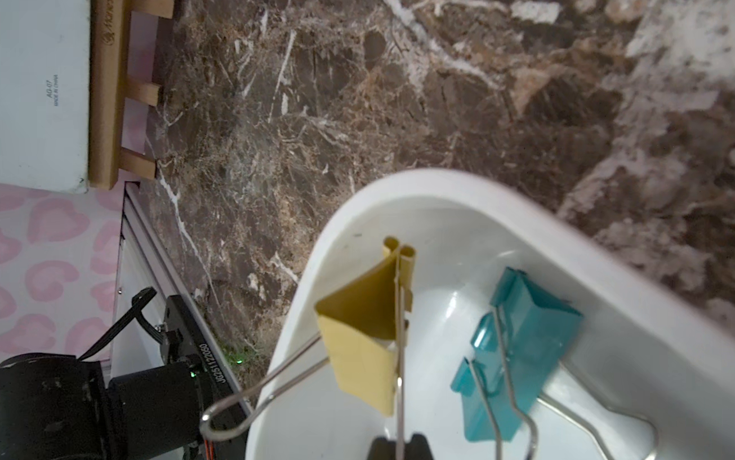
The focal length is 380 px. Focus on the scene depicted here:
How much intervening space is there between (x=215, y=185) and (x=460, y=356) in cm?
25.3

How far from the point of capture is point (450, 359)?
0.491 feet

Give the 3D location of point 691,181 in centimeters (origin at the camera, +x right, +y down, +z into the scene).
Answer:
(8.9, -1.2, 9.7)

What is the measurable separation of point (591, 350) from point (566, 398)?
17 mm

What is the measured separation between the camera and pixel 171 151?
401 millimetres

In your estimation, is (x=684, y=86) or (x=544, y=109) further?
(x=544, y=109)

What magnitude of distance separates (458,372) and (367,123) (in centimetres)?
11.7

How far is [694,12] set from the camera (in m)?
0.097

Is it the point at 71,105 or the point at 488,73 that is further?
the point at 71,105

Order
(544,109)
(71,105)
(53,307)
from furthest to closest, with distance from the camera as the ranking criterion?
1. (53,307)
2. (71,105)
3. (544,109)

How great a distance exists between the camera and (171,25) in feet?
1.293

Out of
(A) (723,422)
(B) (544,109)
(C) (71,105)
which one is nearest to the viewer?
(A) (723,422)

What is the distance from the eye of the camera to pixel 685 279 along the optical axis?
0.322ft

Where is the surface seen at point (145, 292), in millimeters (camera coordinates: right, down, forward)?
(-208, 56, 371)

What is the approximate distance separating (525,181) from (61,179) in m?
0.418

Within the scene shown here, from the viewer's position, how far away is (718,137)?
0.093 meters

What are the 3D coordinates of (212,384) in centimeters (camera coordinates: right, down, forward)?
(-12.4, 11.7, 31.1)

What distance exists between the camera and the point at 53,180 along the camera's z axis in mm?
373

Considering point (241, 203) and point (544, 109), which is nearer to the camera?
point (544, 109)

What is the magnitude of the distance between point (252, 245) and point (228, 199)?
0.050 m

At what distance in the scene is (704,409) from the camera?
0.302ft

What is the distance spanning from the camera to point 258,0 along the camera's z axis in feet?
0.877

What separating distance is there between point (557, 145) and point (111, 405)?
1.064 feet
